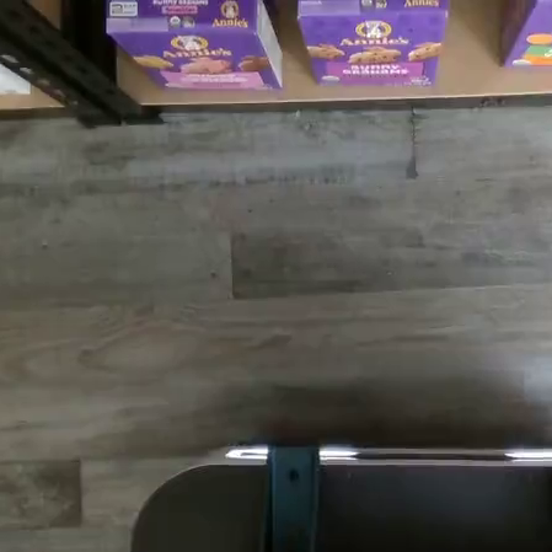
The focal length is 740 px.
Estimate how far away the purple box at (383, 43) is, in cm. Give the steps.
Actual span ≈ 13.6 cm
Endpoints: (305, 43), (441, 43)
Apparent span = 441 − 305 = 136 px
Depth = focal length × actual span ÷ apparent span = 740 × 13.6 ÷ 136 = 74.0 cm
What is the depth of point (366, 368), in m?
0.937
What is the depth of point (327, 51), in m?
0.761
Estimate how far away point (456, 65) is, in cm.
88.0
